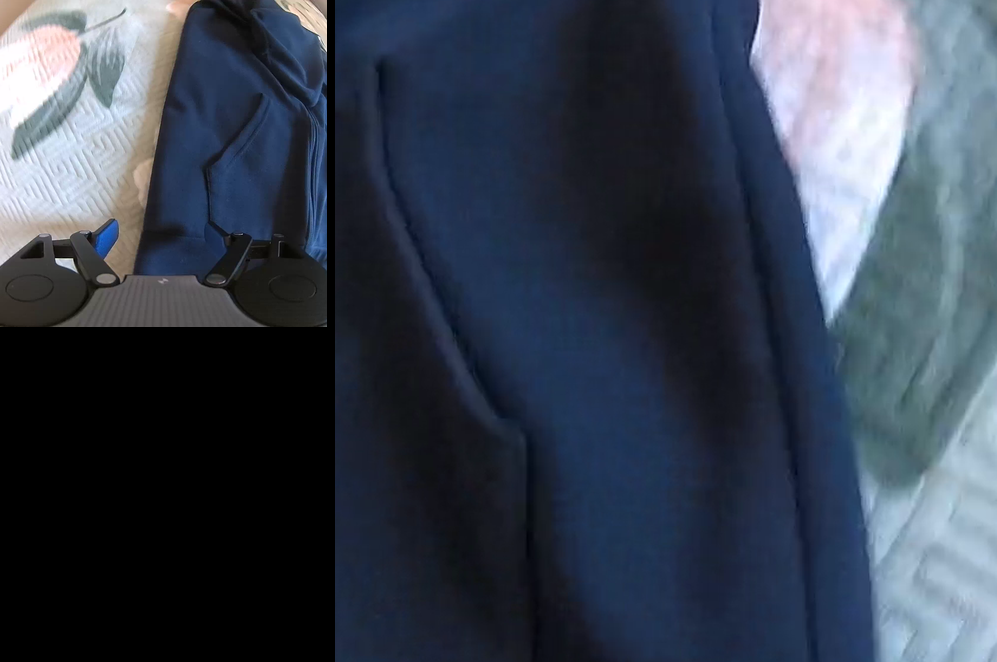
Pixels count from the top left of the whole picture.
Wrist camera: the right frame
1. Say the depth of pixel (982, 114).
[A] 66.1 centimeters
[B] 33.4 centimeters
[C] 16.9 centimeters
C
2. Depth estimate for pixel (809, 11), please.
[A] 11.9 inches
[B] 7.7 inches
B
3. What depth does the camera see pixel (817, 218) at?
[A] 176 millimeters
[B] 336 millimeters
A
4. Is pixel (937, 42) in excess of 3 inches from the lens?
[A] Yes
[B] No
A
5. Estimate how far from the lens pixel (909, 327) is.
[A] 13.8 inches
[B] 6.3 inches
B
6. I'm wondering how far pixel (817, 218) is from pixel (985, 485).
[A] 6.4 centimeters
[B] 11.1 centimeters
A
